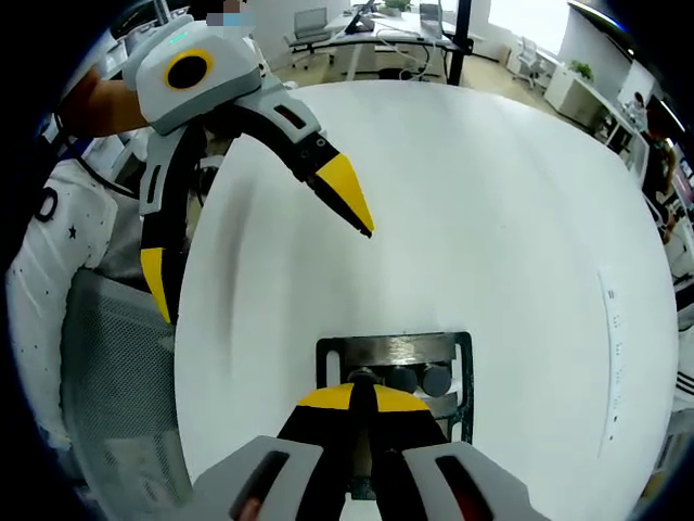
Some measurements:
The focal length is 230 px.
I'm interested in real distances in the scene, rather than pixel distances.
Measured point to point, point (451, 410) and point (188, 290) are 0.303 meters apart.
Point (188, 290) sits 0.229 meters from the camera.
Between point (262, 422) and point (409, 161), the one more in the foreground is point (262, 422).
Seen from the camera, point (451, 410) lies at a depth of 0.136 meters.
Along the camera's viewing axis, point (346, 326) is 0.206 meters out.
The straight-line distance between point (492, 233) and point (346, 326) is 0.192 meters.
